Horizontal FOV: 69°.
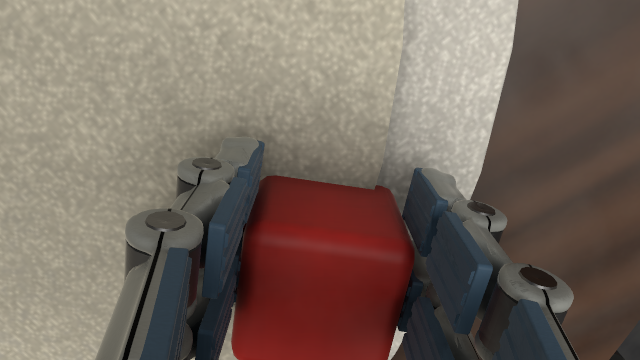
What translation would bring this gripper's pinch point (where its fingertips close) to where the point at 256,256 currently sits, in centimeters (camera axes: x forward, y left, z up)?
(-1.2, 2.1, -0.2)

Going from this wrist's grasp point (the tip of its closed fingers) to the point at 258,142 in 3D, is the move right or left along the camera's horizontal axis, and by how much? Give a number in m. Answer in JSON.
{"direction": "left", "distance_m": 0.023}

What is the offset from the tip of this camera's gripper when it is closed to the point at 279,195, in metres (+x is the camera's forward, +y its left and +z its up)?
(0.006, 0.016, 0.015)

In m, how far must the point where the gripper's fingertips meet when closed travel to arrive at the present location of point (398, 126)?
0.05

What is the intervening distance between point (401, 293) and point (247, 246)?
0.05 metres

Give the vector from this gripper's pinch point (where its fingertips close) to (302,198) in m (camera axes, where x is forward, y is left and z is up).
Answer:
(0.007, 0.009, 0.014)

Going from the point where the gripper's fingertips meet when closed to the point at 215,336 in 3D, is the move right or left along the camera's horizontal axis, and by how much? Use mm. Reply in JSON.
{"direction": "left", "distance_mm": 27}

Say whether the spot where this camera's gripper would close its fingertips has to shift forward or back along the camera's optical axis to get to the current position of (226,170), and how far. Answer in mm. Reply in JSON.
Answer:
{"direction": "back", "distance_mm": 24}

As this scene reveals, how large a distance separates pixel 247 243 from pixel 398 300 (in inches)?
1.91

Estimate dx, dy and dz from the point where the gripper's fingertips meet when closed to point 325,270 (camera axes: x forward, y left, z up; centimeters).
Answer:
(-1.1, 0.1, -0.6)

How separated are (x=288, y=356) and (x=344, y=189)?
0.06 metres

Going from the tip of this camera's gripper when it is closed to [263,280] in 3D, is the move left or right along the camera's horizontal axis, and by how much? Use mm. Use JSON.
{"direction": "left", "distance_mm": 20}

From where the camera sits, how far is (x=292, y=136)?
0.540 feet

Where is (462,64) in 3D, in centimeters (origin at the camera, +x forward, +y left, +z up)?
(16.3, -4.9, 4.0)

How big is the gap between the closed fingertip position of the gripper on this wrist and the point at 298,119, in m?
0.04

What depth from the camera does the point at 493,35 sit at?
160 millimetres

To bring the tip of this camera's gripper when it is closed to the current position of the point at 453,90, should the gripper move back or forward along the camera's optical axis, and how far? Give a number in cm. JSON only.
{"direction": "forward", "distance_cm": 1.9}

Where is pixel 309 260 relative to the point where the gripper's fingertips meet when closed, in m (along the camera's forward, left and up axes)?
(-0.012, 0.006, -0.003)

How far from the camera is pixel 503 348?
9.4cm

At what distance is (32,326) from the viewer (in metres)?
0.19
